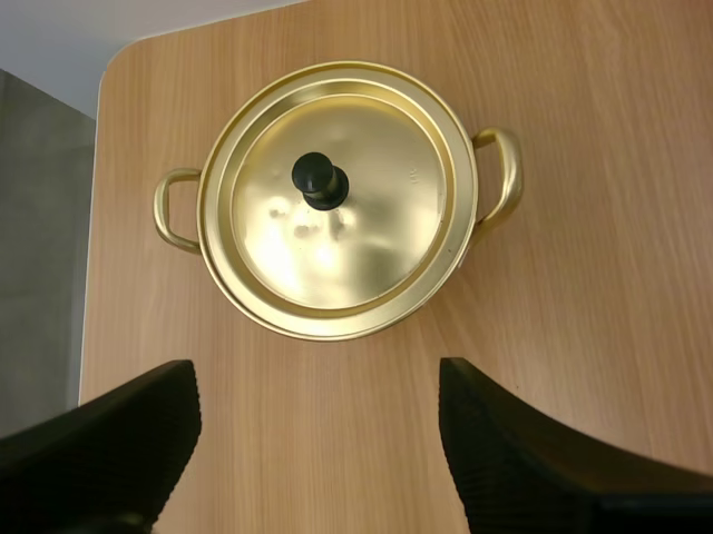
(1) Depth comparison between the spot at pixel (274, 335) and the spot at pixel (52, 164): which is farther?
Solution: the spot at pixel (52, 164)
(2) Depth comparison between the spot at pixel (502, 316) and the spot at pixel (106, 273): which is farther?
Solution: the spot at pixel (106, 273)
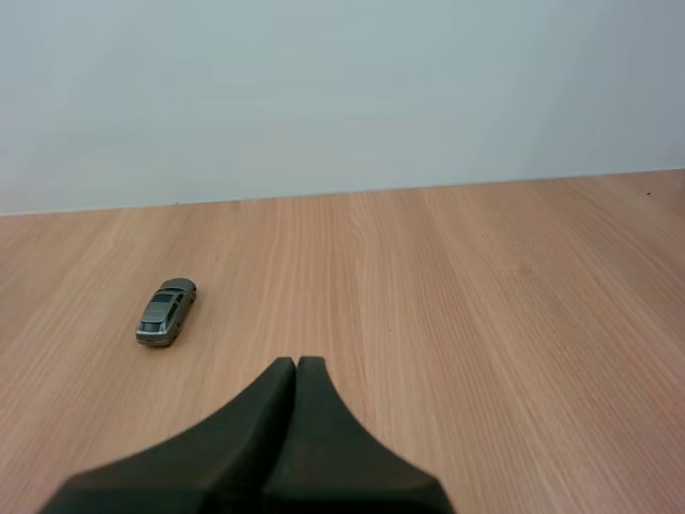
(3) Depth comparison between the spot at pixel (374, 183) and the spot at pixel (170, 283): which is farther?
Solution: the spot at pixel (374, 183)
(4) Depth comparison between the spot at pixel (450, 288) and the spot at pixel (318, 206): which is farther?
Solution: the spot at pixel (318, 206)
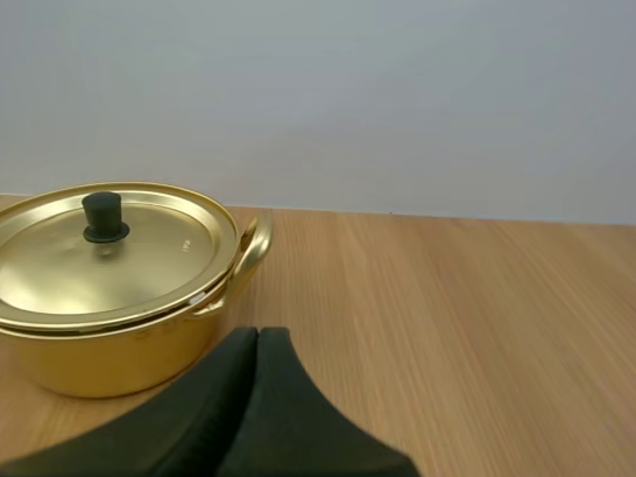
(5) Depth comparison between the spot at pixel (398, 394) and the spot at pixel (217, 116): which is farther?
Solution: the spot at pixel (217, 116)
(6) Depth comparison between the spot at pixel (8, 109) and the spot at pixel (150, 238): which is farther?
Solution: the spot at pixel (8, 109)
